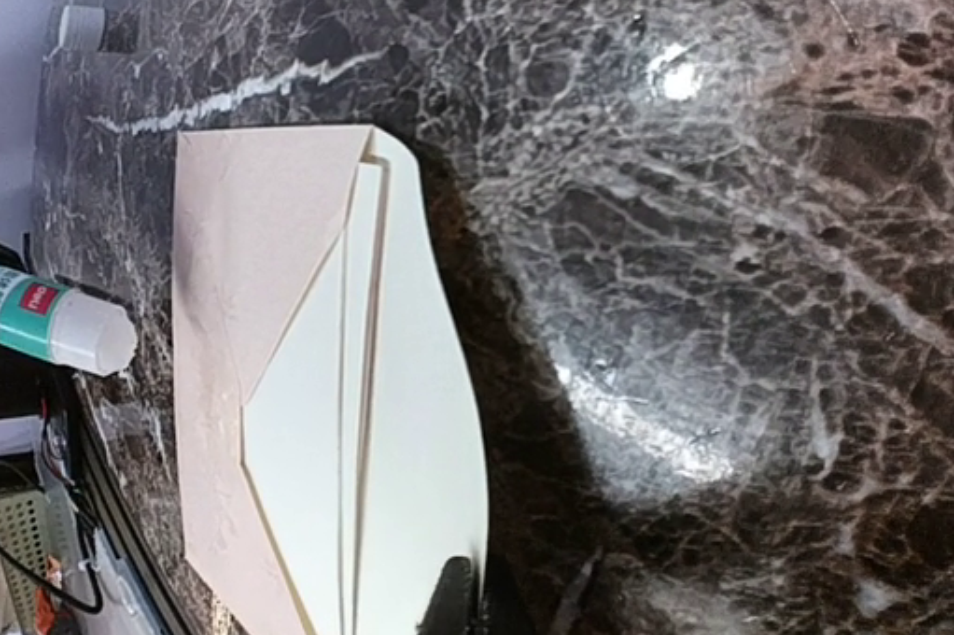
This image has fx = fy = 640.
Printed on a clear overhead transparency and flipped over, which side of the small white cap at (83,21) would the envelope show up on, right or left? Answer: left
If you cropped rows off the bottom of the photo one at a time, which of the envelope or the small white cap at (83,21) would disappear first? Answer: the envelope
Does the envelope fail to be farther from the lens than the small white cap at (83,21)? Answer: yes
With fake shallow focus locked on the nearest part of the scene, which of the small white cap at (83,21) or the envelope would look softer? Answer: the small white cap
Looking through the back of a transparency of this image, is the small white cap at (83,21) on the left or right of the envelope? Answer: right
